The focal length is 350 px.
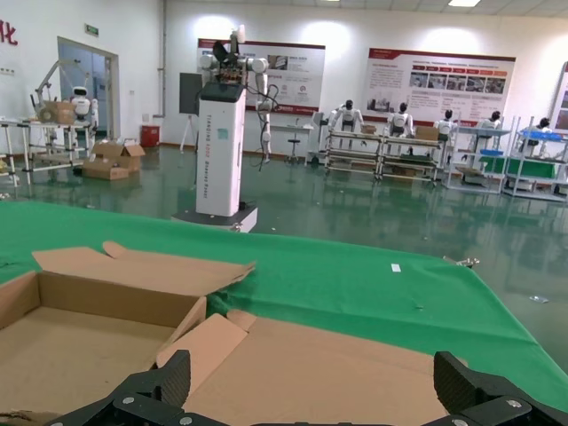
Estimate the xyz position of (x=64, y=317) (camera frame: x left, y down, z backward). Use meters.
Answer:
(0.302, 0.140, -0.469)

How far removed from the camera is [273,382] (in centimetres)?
36.6

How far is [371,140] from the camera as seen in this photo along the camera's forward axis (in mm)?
5923

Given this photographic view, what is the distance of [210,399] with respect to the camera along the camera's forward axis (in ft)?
1.07

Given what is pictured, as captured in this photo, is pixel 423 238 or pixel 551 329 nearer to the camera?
pixel 551 329

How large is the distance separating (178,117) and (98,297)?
706.5cm

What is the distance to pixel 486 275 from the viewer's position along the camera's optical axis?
8.894 ft

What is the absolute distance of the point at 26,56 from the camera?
4.66 m

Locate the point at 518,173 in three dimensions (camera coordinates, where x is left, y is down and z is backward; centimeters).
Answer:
(-363.8, -64.9, -538.1)

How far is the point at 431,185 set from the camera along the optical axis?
18.906ft

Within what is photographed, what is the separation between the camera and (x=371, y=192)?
510.4 centimetres

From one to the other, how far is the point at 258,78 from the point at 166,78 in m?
4.99

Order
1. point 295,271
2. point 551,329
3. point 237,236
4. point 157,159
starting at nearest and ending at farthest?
1. point 295,271
2. point 237,236
3. point 551,329
4. point 157,159

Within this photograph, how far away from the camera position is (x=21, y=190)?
151.05 inches

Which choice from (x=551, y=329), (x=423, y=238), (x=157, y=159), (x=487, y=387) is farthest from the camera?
(x=157, y=159)

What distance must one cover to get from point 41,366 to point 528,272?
11.059 ft

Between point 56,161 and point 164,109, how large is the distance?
9.002 feet

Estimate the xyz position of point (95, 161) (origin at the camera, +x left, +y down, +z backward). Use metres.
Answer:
(2.574, -0.717, -4.665)

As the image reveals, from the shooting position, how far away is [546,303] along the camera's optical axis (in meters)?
2.35

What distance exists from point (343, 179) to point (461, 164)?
211.2 centimetres

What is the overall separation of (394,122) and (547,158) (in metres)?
2.36

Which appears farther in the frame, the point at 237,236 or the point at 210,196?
the point at 210,196

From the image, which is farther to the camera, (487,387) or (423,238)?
(423,238)
